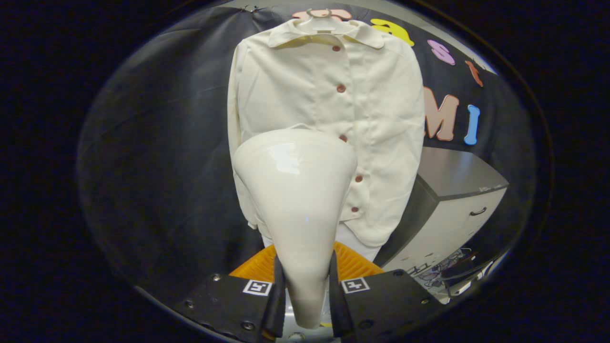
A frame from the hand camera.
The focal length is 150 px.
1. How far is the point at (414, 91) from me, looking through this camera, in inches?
7.5 in, roughly.
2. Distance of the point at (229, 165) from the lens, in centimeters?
Maybe 45.8 cm.
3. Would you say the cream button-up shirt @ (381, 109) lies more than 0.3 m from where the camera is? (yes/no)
no
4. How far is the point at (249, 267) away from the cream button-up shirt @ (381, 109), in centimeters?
~28.8 cm
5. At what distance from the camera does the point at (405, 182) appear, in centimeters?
The camera is 26.9 cm from the point at (405, 182).
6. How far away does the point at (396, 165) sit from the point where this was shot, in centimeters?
Looks like 25.6 cm.
